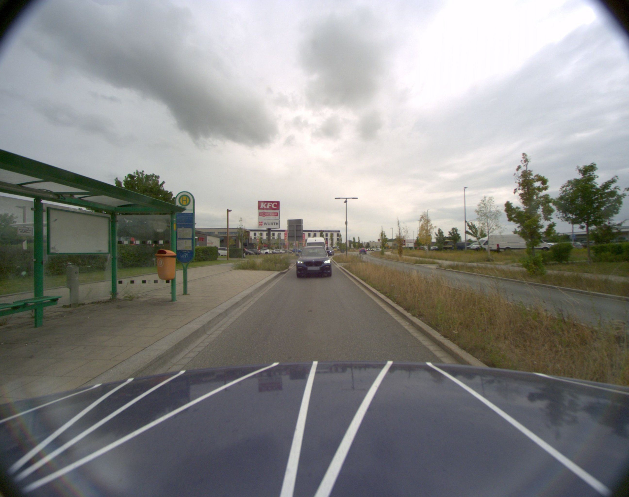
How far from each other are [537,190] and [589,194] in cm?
702

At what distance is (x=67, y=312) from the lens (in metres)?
4.69

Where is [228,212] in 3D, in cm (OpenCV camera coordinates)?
(-1001, -445, 2540)

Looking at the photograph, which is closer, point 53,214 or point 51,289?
point 53,214

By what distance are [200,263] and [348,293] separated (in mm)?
15855

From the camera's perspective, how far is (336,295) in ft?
25.3

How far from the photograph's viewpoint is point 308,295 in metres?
7.80

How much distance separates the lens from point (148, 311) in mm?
5181

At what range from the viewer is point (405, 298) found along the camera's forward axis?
5.80 meters

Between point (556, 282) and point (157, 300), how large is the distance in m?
14.4

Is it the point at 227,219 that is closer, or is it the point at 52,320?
the point at 52,320

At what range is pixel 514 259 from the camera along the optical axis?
22.8 m

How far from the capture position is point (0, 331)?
12.1ft

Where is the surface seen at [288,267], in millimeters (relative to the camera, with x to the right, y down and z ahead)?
(-1968, 1208, 15795)

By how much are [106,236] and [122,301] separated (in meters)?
1.82

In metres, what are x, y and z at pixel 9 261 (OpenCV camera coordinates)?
(-11.35, 0.41, 8.19)

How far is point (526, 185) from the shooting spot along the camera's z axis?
10.7 m

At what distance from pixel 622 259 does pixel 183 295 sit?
1018 inches

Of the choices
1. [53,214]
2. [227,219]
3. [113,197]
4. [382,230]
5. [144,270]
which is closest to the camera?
[113,197]

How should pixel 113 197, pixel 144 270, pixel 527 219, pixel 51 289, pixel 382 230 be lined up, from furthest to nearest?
pixel 382 230 → pixel 144 270 → pixel 527 219 → pixel 51 289 → pixel 113 197

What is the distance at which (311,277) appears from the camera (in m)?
12.6

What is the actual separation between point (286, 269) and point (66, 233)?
11661mm

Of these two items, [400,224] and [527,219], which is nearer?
[527,219]
